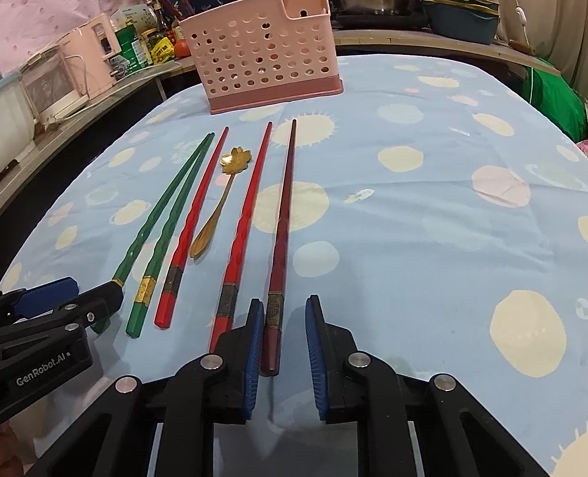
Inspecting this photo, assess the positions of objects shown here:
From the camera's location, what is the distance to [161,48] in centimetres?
81.6

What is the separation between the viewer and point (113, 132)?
594mm

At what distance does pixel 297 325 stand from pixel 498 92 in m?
0.418

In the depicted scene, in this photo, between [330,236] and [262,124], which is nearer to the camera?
[330,236]

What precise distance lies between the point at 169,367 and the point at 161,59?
1.071 metres

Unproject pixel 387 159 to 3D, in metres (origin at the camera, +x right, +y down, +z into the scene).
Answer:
(0.070, -0.059, 0.198)

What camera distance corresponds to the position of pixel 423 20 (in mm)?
567

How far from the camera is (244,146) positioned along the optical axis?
0.836 ft

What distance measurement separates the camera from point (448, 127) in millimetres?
217

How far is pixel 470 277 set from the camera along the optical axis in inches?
4.73

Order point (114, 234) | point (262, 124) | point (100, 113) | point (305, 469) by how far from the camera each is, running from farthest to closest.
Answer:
1. point (100, 113)
2. point (262, 124)
3. point (114, 234)
4. point (305, 469)

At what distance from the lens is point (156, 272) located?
0.527 feet

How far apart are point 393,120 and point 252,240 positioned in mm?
179

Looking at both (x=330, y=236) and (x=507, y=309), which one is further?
(x=330, y=236)

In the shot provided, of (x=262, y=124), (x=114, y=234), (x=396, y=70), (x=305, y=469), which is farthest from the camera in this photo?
(x=396, y=70)

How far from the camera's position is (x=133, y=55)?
0.667 metres

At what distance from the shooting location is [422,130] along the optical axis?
219 millimetres

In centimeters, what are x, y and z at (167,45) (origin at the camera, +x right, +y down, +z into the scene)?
(-48.1, -74.9, 81.6)

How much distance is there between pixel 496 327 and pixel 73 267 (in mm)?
294

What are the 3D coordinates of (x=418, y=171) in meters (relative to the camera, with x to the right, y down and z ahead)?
(0.088, -0.047, 0.182)

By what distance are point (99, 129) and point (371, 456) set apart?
30.96 inches

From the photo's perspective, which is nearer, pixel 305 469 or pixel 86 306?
pixel 305 469

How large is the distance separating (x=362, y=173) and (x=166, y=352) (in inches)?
6.56
